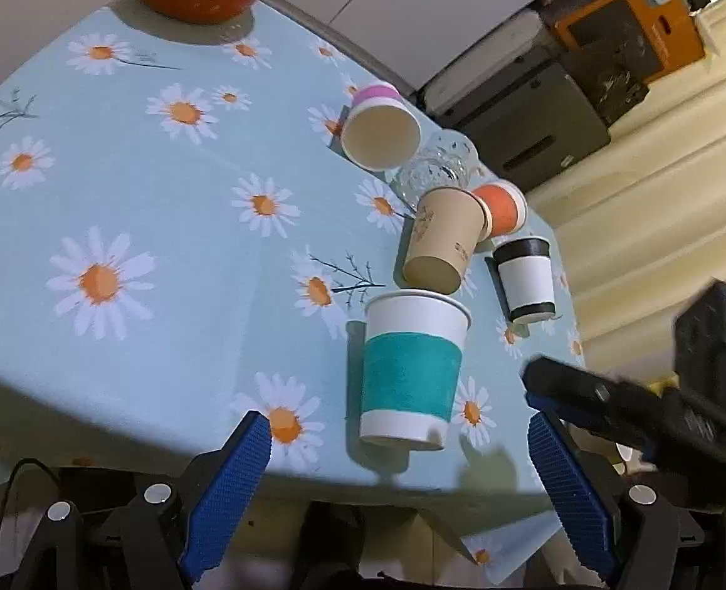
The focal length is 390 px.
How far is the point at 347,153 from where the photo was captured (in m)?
0.359

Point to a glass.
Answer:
(436, 167)

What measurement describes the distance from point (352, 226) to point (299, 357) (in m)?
0.132

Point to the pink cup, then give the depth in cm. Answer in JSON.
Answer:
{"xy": [378, 125], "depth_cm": 33.6}

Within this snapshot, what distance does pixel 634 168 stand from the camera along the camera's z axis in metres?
1.023

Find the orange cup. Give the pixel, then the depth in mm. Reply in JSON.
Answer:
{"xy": [503, 207], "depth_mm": 417}

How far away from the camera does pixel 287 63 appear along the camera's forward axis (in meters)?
0.369

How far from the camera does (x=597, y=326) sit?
1007 millimetres

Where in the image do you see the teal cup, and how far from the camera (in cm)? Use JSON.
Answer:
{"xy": [410, 372], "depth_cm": 22.2}

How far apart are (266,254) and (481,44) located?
5.188 feet

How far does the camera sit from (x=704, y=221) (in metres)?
0.799

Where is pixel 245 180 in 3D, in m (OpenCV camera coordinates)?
(-0.089, -0.086, 0.272)

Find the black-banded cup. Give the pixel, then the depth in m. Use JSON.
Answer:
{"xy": [525, 278], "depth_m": 0.416}

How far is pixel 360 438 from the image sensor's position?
0.243 metres

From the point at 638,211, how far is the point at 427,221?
1.070 meters

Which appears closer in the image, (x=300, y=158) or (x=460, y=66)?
(x=300, y=158)

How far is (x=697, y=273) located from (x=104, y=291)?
1.199 meters

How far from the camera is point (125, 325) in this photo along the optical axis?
0.179 meters

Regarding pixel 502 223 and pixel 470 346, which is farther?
pixel 502 223

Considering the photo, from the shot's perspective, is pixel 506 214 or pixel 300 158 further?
pixel 506 214

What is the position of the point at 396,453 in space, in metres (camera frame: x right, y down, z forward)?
(0.022, 0.111, 0.256)

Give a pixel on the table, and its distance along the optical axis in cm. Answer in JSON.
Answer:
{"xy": [106, 372], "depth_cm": 16.2}

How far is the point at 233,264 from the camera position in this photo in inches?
9.39
